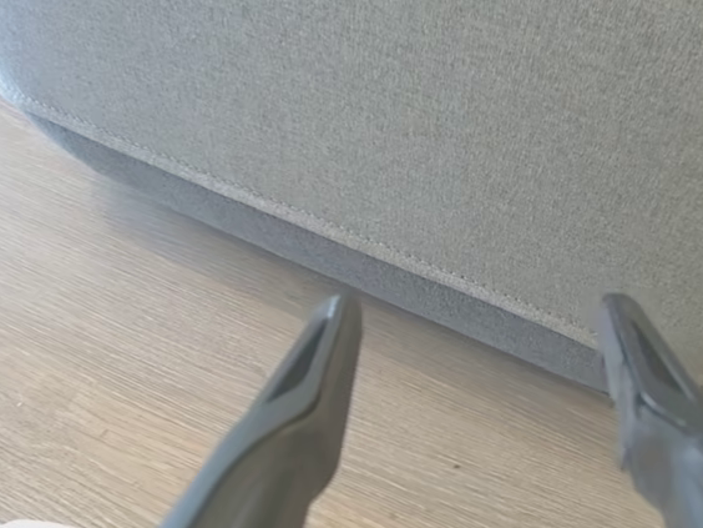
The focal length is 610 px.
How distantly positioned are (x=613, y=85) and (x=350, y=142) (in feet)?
0.431

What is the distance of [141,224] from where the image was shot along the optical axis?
1.727 feet

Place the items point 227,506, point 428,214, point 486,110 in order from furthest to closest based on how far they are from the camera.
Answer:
1. point 428,214
2. point 486,110
3. point 227,506

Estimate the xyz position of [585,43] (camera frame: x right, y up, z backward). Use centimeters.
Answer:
(8.5, 8.3, -21.3)

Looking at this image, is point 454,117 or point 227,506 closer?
point 227,506

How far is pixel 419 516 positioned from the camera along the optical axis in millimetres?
367

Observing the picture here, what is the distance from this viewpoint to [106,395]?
1.392 ft

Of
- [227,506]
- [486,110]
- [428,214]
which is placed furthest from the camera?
[428,214]

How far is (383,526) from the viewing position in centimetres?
36.4

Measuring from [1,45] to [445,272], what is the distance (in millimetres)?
290

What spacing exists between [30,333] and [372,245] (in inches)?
9.74

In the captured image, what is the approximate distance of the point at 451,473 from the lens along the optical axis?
1.255 ft

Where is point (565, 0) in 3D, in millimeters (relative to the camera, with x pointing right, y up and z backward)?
(76, 96, -209)

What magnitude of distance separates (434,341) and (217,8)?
26.0 cm

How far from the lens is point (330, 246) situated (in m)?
0.376

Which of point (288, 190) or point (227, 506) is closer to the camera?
point (227, 506)

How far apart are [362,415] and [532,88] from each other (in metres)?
0.253

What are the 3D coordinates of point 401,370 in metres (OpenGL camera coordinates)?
(0.035, -0.073, -0.432)

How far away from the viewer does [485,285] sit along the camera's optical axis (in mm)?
323

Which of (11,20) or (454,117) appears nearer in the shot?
(454,117)

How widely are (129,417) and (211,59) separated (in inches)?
8.86

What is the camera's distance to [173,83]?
34.1 centimetres

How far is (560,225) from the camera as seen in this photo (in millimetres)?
268
